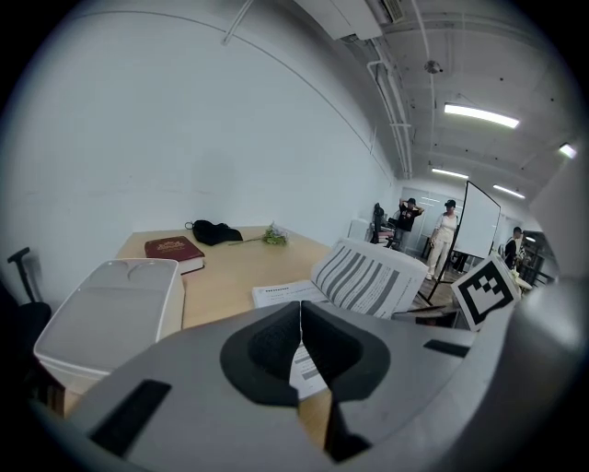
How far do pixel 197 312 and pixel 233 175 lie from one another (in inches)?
33.09

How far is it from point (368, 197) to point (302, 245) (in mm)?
2542

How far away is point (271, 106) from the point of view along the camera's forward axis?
82.4 cm

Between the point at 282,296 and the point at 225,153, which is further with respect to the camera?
the point at 225,153

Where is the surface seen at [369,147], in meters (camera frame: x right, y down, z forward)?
(1.358, -1.623, 2.197)

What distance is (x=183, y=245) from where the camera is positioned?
0.402 meters

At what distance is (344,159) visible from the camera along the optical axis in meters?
1.701

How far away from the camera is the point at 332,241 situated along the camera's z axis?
6.791 feet

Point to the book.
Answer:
[368, 277]

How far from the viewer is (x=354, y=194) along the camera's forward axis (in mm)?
2170

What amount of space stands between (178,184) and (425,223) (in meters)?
5.977

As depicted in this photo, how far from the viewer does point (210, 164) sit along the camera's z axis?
0.706 meters

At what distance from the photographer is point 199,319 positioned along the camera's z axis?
21.5 cm

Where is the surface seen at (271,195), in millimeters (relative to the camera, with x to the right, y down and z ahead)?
(-211, -309, 1088)

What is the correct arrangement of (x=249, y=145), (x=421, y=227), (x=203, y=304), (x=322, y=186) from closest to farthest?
1. (x=203, y=304)
2. (x=249, y=145)
3. (x=322, y=186)
4. (x=421, y=227)

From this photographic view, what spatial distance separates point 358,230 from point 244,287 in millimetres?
2377

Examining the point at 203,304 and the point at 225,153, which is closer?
the point at 203,304

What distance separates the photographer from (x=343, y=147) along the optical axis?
5.330 feet
